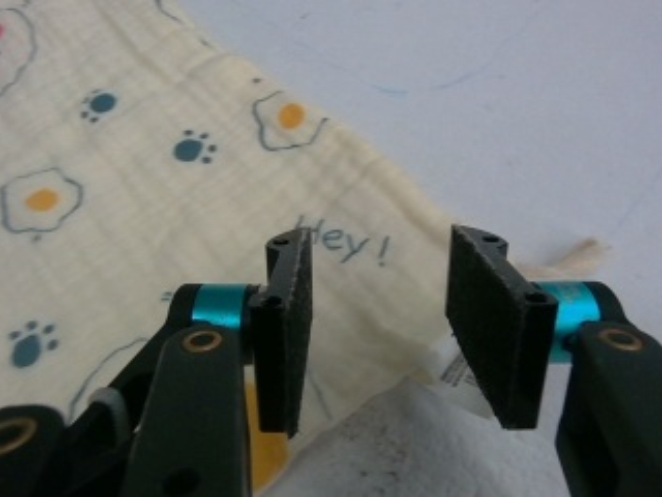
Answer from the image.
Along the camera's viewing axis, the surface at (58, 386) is 0.13 m out.
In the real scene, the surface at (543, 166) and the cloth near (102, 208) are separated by 0.15 m, point to point.
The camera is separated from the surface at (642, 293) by 0.13 m.
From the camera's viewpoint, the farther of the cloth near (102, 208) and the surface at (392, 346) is the cloth near (102, 208).
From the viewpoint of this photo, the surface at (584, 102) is 0.16 m away.
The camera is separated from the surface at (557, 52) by 0.17 m.
